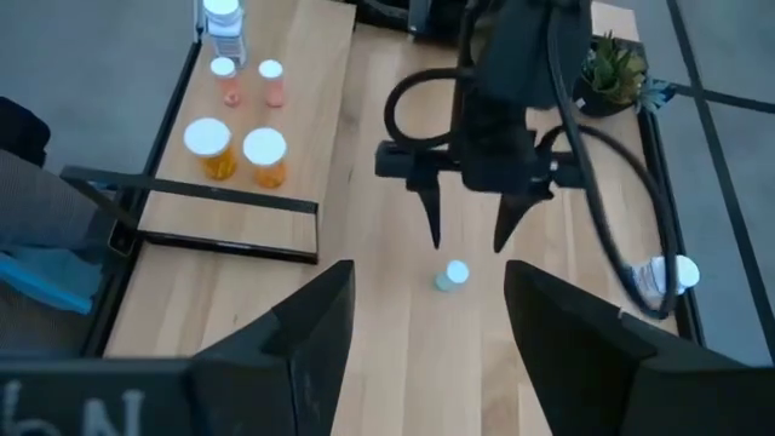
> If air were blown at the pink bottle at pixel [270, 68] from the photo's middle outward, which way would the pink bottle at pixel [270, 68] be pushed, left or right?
Left
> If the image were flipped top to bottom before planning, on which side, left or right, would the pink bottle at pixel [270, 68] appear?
Left
